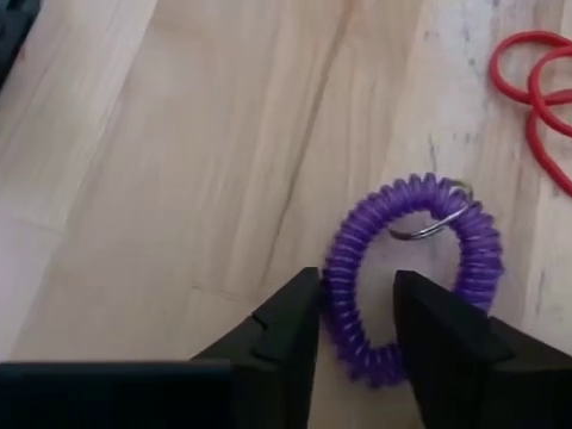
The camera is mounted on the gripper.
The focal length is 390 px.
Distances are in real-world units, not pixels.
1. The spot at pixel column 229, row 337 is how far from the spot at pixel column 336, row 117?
Around 2.6 inches
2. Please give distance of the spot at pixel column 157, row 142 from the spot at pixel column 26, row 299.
Around 2.0 inches
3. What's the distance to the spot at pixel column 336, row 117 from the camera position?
Around 4.2 inches
